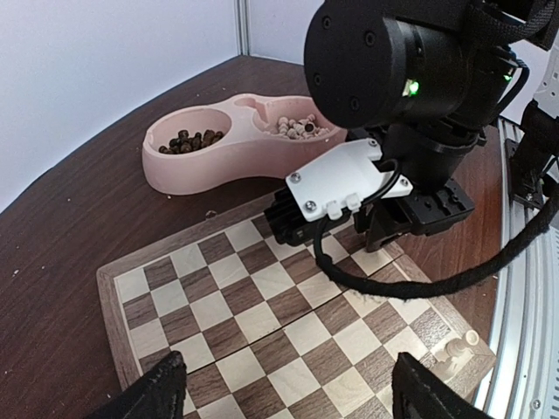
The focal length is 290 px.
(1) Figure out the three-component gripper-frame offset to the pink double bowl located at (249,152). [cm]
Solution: To get to the pink double bowl: 5 centimeters to the left, 1 centimeter up and 31 centimeters forward.
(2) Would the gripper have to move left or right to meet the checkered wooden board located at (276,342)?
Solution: It's left for the checkered wooden board.
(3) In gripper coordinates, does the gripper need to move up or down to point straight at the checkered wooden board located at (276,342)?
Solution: In the gripper's own frame, pointing straight at the checkered wooden board located at (276,342) requires the gripper to move down.
